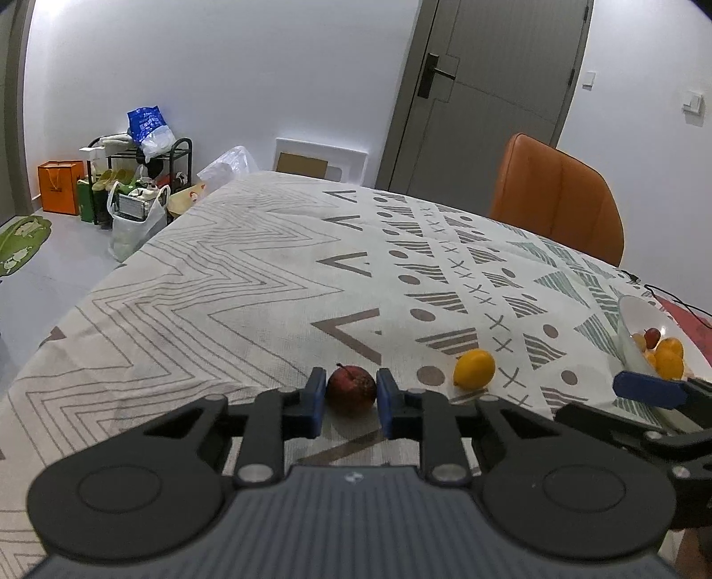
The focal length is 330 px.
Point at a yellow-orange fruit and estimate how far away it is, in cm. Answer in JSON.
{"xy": [474, 369], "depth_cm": 18.1}
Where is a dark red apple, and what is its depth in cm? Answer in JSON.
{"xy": [350, 391], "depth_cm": 13.8}
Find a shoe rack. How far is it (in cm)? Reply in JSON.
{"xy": [138, 178], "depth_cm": 134.0}
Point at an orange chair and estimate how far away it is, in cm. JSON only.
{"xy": [559, 201], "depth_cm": 69.9}
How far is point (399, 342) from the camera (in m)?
0.202
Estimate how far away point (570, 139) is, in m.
1.277
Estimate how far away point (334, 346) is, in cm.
18.9
